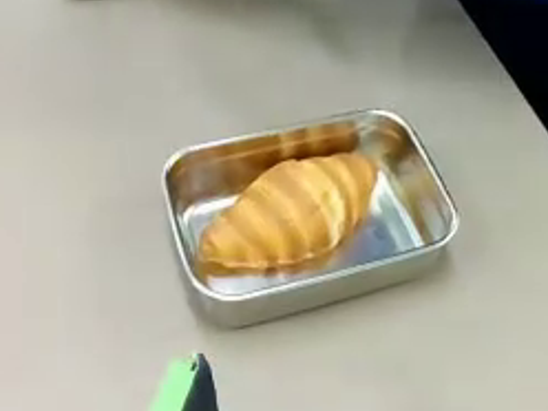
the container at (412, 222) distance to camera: 592 millimeters
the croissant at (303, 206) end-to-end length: 112 millimeters
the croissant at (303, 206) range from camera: 540 millimeters
